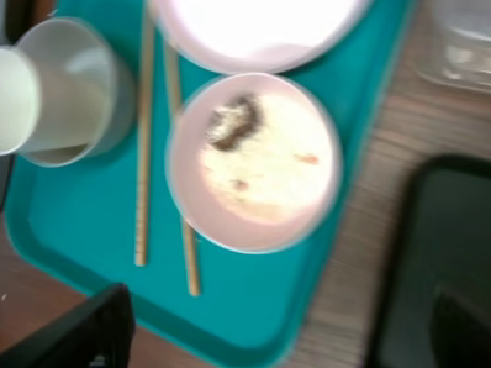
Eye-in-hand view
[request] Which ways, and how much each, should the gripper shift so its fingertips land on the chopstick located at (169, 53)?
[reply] 3.8 inches to the left, 0.5 inches up, 10.7 inches forward
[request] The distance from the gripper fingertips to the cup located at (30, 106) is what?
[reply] 10.1 inches
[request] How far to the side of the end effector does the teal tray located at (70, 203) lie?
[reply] 7.8 inches to the left
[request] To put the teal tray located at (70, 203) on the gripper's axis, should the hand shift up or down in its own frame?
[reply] Down
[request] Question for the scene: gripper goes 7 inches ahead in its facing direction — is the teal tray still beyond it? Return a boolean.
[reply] True
